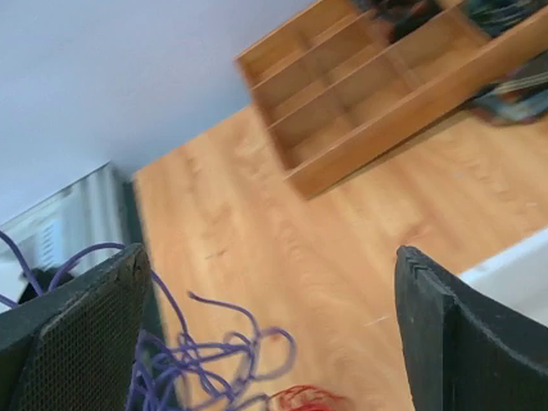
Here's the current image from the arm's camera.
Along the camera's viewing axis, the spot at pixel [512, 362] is 7.1 centimetres out.
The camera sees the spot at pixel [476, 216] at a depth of 53.8 centimetres.
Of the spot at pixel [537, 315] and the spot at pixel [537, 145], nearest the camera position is the spot at pixel [537, 315].
